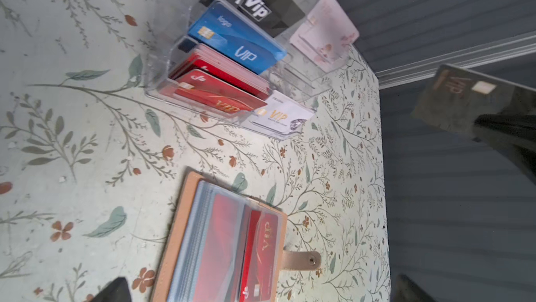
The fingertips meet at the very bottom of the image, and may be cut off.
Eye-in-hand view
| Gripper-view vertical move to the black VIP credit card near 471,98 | up |
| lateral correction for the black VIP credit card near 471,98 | right by 6 in |
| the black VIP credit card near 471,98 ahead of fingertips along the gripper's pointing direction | 4 in |
